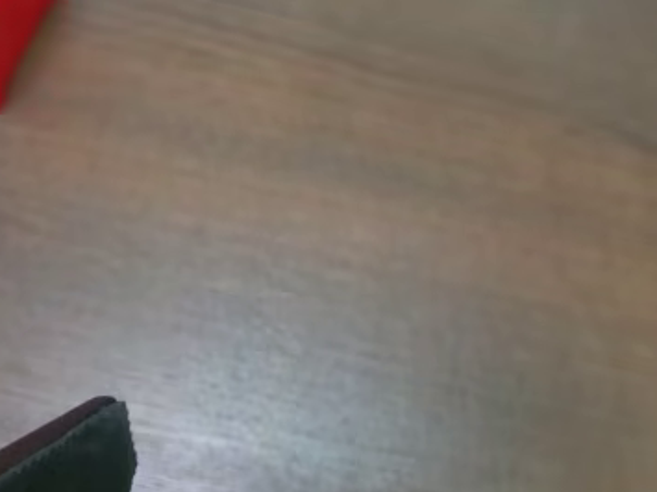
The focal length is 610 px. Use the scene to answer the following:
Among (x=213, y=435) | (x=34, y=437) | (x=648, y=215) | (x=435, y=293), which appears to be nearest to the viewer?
(x=34, y=437)

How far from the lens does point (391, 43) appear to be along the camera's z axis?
319 mm

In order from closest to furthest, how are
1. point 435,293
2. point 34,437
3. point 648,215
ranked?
1. point 34,437
2. point 435,293
3. point 648,215

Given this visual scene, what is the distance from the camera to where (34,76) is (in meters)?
0.296

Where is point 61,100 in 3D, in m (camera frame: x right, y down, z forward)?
(-0.120, -0.067, 0.292)

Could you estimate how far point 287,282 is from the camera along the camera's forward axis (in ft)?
0.868

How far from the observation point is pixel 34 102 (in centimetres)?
29.1

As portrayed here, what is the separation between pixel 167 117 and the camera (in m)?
0.292

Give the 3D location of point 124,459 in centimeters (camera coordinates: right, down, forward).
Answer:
(-3.2, 3.4, 10.5)

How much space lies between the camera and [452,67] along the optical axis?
0.316 metres

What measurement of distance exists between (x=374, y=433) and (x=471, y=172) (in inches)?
5.16

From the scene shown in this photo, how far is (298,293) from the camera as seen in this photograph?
262 mm

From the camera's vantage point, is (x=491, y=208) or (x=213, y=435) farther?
(x=491, y=208)

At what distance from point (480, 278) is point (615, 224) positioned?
0.079 metres

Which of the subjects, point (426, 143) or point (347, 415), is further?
point (426, 143)

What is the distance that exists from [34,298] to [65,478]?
18.6 centimetres

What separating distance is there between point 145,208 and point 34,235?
44 mm

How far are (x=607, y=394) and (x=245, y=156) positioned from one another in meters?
0.195

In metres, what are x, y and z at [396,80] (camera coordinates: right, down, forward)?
(0.036, -0.086, 0.310)

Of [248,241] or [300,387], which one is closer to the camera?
[300,387]

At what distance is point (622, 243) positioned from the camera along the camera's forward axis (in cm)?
28.1

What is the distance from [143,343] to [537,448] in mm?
163

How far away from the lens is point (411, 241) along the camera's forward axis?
27.5 cm
